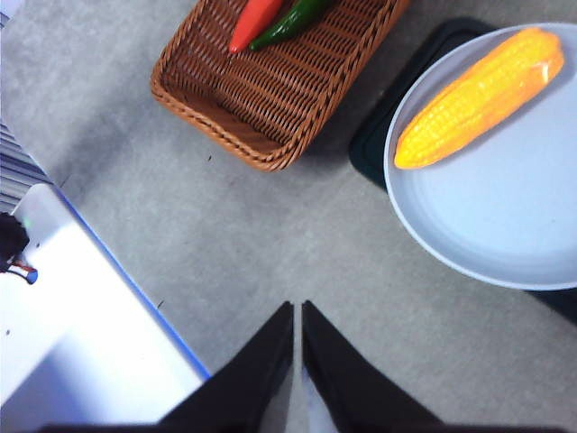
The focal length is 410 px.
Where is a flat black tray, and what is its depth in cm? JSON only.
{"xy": [370, 135], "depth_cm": 36.1}
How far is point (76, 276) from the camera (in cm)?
45.9
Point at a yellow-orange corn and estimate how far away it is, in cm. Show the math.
Position in the image: (480, 95)
Opposite edges: (458, 78), (495, 126)
Size in pixels = sqrt((495 - 458)**2 + (126 - 78)**2) = 61 px
True size ~ 4.4 cm
Depth = focal length * true size / size in pixels = 410 * 4.4 / 61 = 29.6 cm
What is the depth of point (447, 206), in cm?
32.0
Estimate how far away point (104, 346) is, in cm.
42.0
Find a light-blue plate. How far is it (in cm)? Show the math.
Position in the image: (506, 217)
Opposite edges: (480, 37), (480, 280)
Size in pixels = 280 - 37 = 243 px
True size ~ 18.8 cm
Depth = focal length * true size / size in pixels = 410 * 18.8 / 243 = 31.7 cm
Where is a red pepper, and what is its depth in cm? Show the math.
Position in the image: (252, 23)
Opposite edges: (239, 16), (263, 30)
Size in pixels = sqrt((263 - 239)**2 + (30 - 16)**2) = 28 px
True size ~ 2.7 cm
Depth = focal length * true size / size in pixels = 410 * 2.7 / 28 = 39.5 cm
